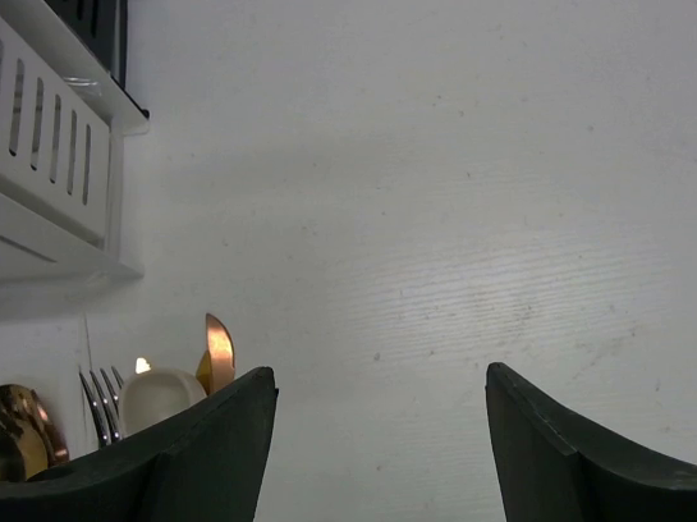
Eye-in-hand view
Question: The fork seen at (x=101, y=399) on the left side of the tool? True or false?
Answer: True

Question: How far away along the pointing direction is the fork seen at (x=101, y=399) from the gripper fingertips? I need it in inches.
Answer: About 2.8 in, forward only.

